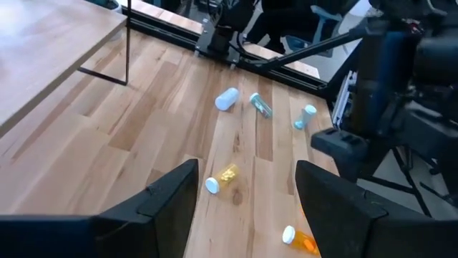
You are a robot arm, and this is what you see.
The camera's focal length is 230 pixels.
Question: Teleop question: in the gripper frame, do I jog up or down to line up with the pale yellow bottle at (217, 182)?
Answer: Down

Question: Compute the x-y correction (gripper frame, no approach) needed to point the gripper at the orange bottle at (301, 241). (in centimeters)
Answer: Right by 10.5 centimeters and down by 24.2 centimeters

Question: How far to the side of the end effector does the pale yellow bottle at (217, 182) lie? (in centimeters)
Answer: Left by 3.3 centimeters

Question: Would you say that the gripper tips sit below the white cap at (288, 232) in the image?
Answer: No

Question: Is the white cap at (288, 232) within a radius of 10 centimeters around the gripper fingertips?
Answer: No

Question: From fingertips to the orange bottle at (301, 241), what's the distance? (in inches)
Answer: 12.9 inches

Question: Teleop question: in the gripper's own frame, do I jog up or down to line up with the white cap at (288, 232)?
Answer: Down

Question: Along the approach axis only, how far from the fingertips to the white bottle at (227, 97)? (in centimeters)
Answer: 41.9 centimeters

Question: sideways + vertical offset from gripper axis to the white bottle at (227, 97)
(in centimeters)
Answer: Left by 1.7 centimeters and down by 5.3 centimeters

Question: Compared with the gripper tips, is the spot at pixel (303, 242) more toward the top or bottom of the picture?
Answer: Bottom

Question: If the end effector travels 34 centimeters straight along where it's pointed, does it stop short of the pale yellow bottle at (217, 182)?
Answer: No

